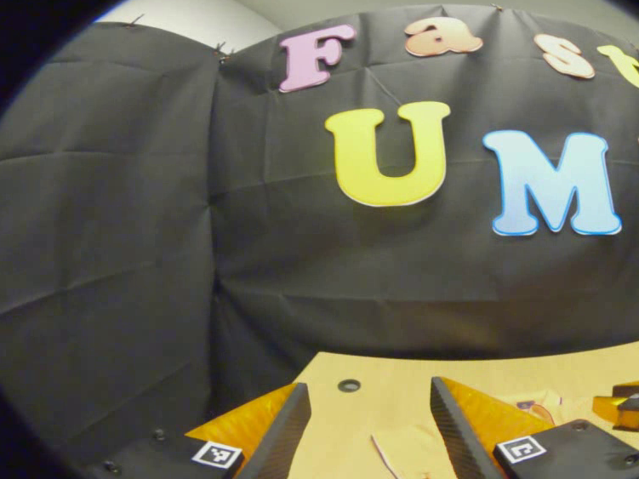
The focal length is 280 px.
distance from the surface at column 560, row 253 to the surface at column 178, row 362 is roughly 1239 mm
The surface at column 535, row 111 and the surface at column 365, row 272 are 753 mm apart.
Relative to the camera, the surface at column 178, row 362 sits at a depth of 769 mm.
Depth comparison of the surface at column 535, row 111 and the surface at column 163, row 135: the farther is the surface at column 163, row 135.
In this image, the depth of the surface at column 560, row 253 is roughly 498 mm.
In the real scene, the surface at column 163, row 135 and the surface at column 497, row 342 are separated by 1332 mm, point to point.
From the look of it, the surface at column 308, row 299 is 806 mm from the camera.
